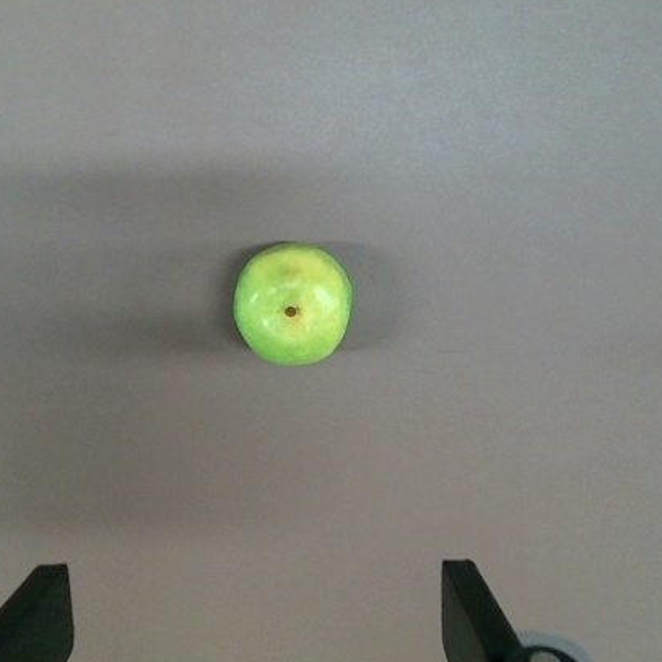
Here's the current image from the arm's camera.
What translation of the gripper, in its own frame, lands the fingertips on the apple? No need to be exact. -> Right: 1 centimetre; up: 6 centimetres; forward: 24 centimetres.
